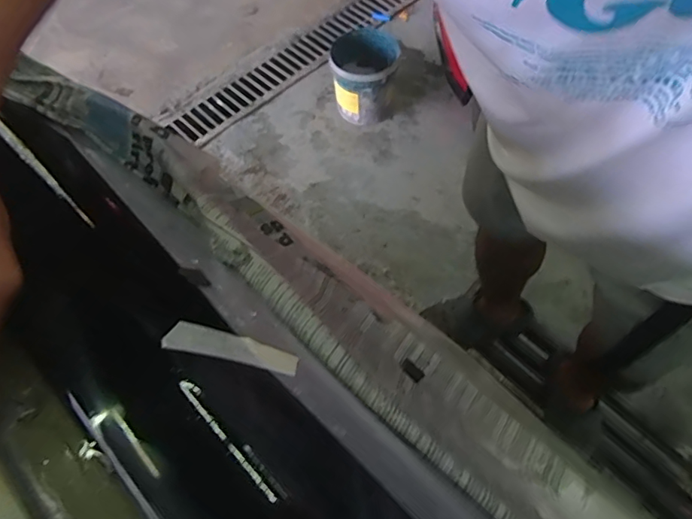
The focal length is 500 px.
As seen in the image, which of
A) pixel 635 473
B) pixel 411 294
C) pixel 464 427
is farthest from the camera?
pixel 411 294

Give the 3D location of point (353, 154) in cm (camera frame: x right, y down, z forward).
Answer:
(3.4, -46.6, 222.1)

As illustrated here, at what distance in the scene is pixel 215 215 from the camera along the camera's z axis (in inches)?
12.81

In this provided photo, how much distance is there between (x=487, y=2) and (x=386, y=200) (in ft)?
6.018

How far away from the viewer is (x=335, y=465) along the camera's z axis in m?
0.361

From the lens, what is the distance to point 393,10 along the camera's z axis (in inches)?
103.91

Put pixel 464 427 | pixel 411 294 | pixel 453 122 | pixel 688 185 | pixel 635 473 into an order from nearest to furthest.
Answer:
pixel 688 185
pixel 464 427
pixel 635 473
pixel 411 294
pixel 453 122

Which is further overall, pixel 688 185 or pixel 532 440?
pixel 532 440

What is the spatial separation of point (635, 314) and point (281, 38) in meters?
2.459

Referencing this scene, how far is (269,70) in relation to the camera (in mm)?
2533

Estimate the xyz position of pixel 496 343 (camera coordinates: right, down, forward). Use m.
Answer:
(0.339, 0.189, 1.129)

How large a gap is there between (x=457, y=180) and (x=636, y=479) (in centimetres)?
125.1

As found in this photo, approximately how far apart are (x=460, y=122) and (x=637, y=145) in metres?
1.957

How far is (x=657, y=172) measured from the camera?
0.294 metres

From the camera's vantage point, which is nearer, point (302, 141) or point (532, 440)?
point (532, 440)

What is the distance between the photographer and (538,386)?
1.042m

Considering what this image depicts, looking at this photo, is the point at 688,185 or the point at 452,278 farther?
the point at 452,278

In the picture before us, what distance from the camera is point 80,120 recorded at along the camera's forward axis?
37.4cm

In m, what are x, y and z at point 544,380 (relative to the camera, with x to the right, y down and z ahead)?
(0.413, 0.250, 1.042)

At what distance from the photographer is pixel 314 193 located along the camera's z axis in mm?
2159

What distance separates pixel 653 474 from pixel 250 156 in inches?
72.61

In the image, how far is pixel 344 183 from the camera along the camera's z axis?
7.073ft

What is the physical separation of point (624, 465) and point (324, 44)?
2238mm
